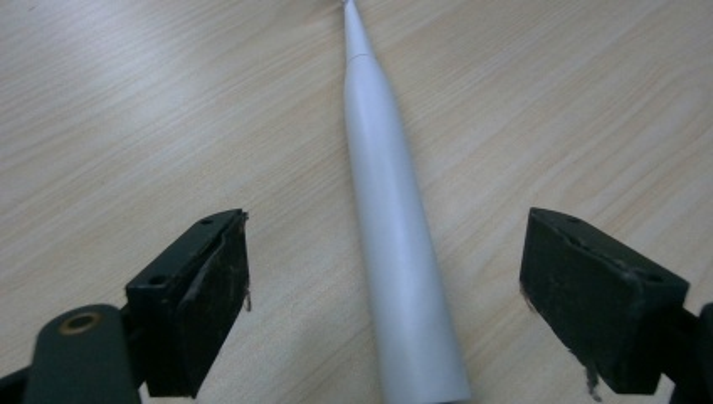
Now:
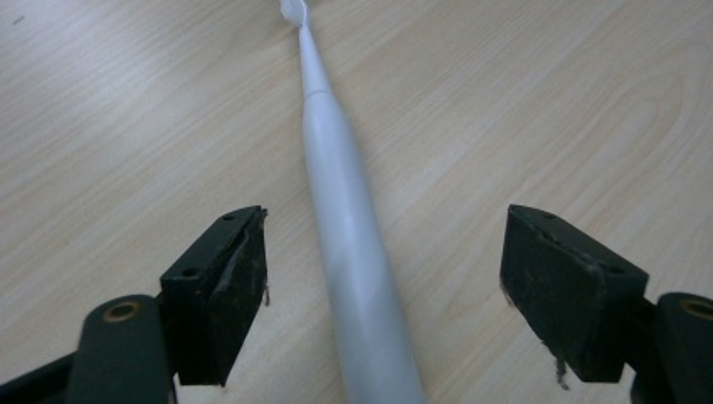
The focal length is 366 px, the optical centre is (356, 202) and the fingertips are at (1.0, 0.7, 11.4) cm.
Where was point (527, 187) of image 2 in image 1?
[568, 161]
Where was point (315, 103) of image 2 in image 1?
[358, 67]
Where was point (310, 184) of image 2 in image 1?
[349, 148]
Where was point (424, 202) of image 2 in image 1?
[462, 168]
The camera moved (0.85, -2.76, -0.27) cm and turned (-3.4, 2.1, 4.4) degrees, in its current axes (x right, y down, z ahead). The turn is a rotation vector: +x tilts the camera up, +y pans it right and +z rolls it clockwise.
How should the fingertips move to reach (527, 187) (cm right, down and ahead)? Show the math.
Match in image 1: (568, 161)
Lens distortion: small
Without the rotation = (568, 161) rotated by (3.4, -2.1, -4.4) degrees = (548, 124)
Disparity in y = 124 - 187 = -63 px
Pixels from centre = 124 - 202 = -78 px
Depth = (focal length * move down - pixels from centre * move ahead) / disparity = (366 * (-2.76) - (-78) * (-0.27)) / (-63) = (-1010.16 - 21.06) / (-63) = -1031.22 / (-63) = 16.4 cm
Right of the camera = (x - centre x) * depth / focal length = (527 - 356) * 16.4 / 366 = 7.7 cm
Down from the camera = (y - centre y) * depth / focal length = (187 - 202) * 16.4 / 366 = -0.7 cm
Offset = (right, down, depth) - fingertips = (7.7, -0.7, 16.4) - (1.0, 0.7, 11.4) = (6.7, -1.4, 5.0) cm
Between the fingers? no
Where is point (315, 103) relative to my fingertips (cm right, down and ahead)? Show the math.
Match in image 1: (358, 67)
Lens distortion: small
Without the rotation = (358, 67) rotated by (3.4, -2.1, -4.4) degrees = (333, 42)
Disparity in y = 42 - 103 = -61 px
Pixels from centre = 42 - 202 = -160 px
Depth = (focal length * move down - pixels from centre * move ahead) / disparity = (366 * (-2.76) - (-160) * (-0.27)) / (-61) = (-1010.16 - 43.2) / (-61) = -1053.36 / (-61) = 17.3 cm
Right of the camera = (x - centre x) * depth / focal length = (315 - 356) * 17.3 / 366 = -1.9 cm
Down from the camera = (y - centre y) * depth / focal length = (103 - 202) * 17.3 / 366 = -4.7 cm
Offset = (right, down, depth) - fingertips = (-1.9, -4.7, 17.3) - (1.0, 0.7, 11.4) = (-2.9, -5.4, 5.9) cm
Between the fingers? no
